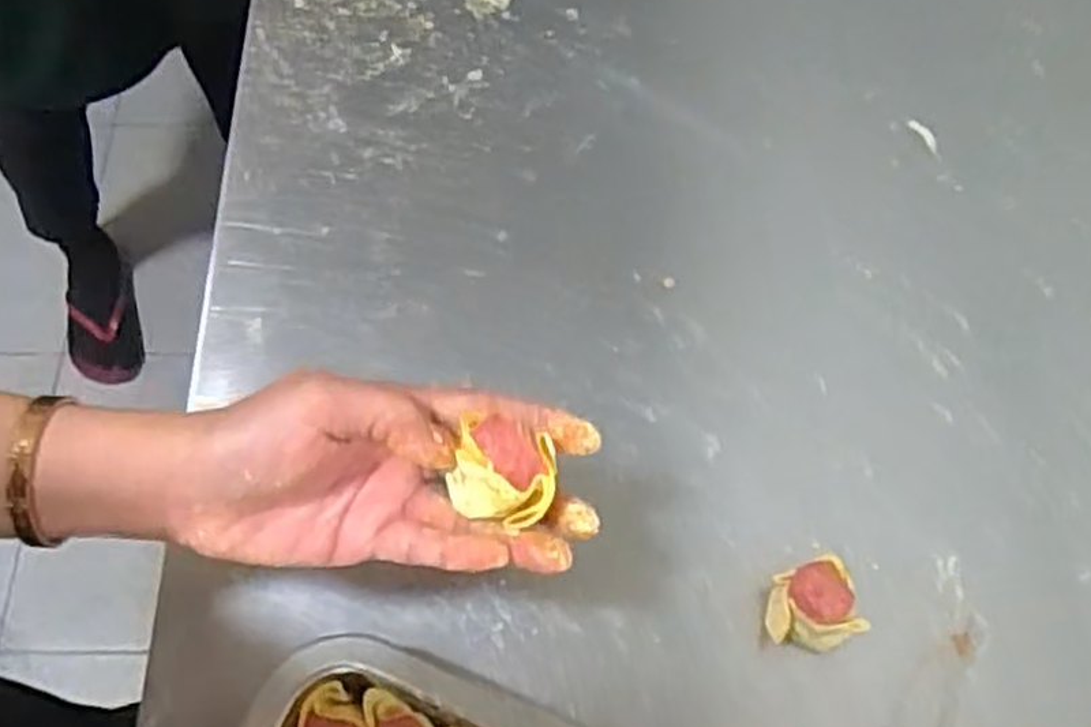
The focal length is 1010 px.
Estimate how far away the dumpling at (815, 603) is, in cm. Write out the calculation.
Edges: (761, 629), (856, 591)
Real span ≈ 4.5 cm
Apparent span = √((856 - 761)² + (629 - 591)²) = 102 px
Distance = focal length × real span / apparent span = 1010 × 4.5 / 102 = 44.6 cm
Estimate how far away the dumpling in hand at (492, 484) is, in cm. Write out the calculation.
Edges: (502, 417), (502, 528)
Real span ≈ 4.0 cm
Apparent span = 528 - 417 = 111 px
Distance = focal length × real span / apparent span = 1010 × 4.0 / 111 = 36.4 cm
